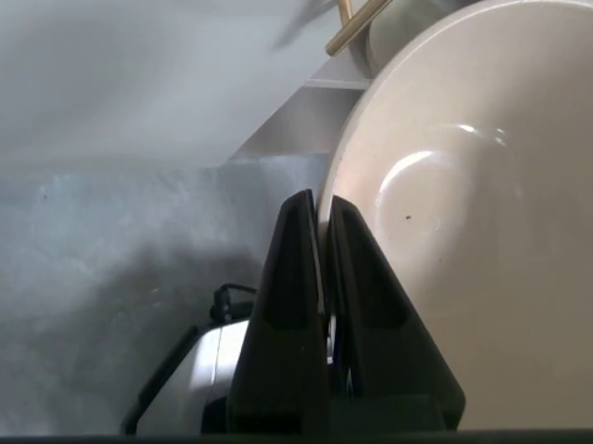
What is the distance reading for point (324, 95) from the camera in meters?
0.802

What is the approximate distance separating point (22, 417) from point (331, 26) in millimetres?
740

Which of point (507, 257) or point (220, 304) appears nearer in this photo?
point (507, 257)

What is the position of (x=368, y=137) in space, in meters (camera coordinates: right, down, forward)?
(0.026, -0.031, 0.147)

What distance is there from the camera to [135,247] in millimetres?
736

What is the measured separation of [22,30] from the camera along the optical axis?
25.6 centimetres

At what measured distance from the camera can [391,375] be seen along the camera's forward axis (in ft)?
0.232

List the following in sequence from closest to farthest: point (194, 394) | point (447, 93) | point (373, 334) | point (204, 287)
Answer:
point (373, 334) < point (447, 93) < point (194, 394) < point (204, 287)

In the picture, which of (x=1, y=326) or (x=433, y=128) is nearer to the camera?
(x=433, y=128)

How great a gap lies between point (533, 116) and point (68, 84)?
0.337 m

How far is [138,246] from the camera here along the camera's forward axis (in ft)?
2.426

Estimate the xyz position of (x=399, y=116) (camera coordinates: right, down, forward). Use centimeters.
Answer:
(3.9, -4.0, 15.3)

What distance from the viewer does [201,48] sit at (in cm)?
31.3

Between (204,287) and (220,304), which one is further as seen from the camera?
(204,287)

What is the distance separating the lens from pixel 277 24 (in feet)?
0.991

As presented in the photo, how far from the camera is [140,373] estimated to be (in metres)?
0.719

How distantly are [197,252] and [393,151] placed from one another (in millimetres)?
671

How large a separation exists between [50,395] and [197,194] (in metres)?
0.430

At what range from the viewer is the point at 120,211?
72.9 cm

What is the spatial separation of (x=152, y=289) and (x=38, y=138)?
14.80 inches

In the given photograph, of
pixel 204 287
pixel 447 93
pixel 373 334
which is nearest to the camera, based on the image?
pixel 373 334

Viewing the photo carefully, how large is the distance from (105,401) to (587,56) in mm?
794

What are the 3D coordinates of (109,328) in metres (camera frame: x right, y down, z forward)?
(-0.333, 0.190, 0.705)
